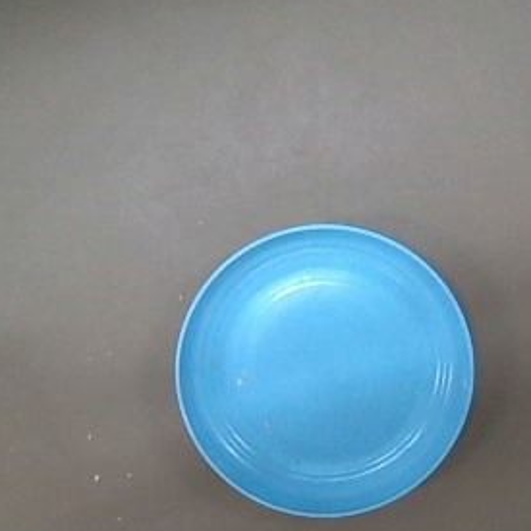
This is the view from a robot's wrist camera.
I'd like to know the width of the blue plate. [inches] Round it. Tell me briefly.
=> Measured across, the blue plate comes to 8 inches.
